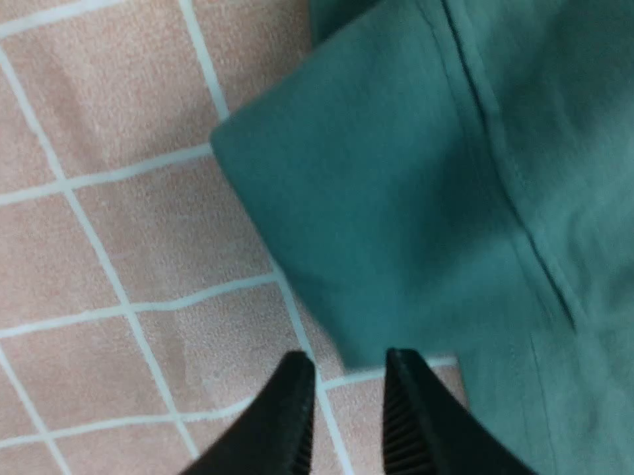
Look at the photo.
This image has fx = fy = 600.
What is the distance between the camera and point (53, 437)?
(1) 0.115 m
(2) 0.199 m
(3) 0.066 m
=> 2
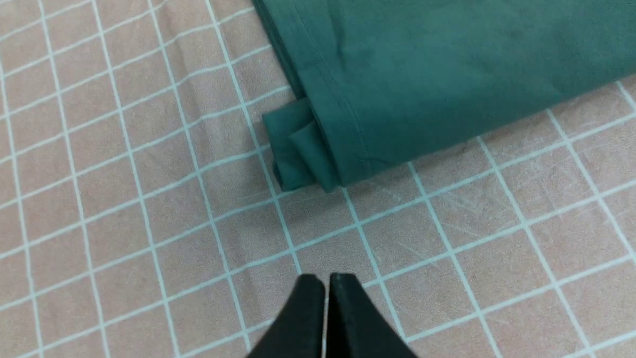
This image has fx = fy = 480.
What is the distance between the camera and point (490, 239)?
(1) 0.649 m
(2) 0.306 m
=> 2
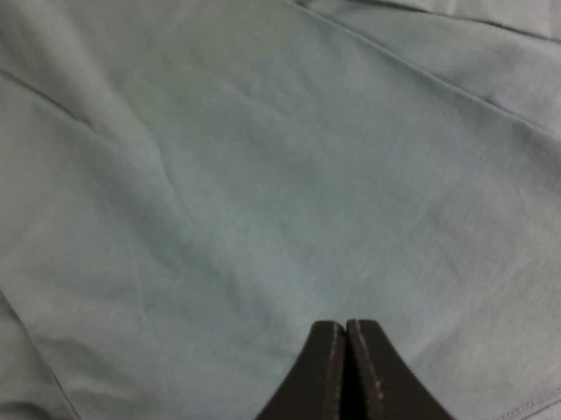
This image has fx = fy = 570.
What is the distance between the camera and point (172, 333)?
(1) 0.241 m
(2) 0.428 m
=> 1
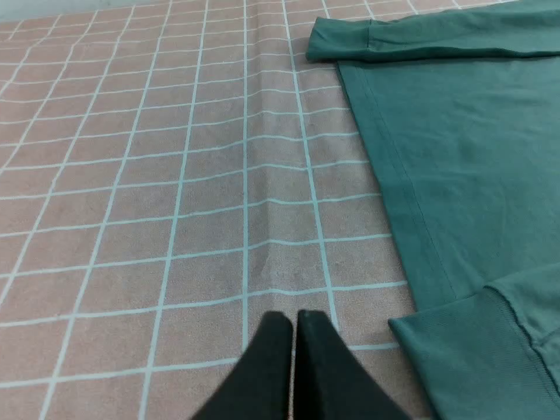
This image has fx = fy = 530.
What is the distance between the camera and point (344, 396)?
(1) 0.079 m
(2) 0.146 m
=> 1
